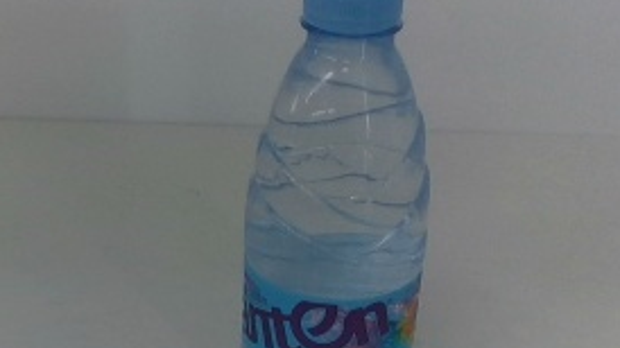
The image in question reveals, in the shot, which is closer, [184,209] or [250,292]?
[250,292]

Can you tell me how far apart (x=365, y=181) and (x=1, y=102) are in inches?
13.88

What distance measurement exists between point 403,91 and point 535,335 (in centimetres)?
15.9

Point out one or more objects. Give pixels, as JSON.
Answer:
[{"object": "water bottle", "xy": [340, 213]}]

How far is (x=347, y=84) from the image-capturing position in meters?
0.336

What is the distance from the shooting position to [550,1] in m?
0.614

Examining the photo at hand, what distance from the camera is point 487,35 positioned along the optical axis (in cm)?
62.1

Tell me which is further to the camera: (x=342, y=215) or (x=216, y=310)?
(x=216, y=310)

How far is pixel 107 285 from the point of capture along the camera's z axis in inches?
18.18

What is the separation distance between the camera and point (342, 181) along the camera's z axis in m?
0.345

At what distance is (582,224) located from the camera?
0.555 metres

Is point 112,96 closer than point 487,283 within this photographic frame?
No

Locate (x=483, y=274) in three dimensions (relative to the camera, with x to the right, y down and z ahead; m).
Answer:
(0.080, 0.048, 0.499)

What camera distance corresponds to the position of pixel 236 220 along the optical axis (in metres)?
0.530

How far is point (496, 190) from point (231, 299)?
0.624ft

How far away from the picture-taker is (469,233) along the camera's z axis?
53.5cm

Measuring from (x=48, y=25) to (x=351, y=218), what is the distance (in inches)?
12.74

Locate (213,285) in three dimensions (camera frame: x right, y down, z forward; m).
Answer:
(-0.044, 0.051, 0.469)
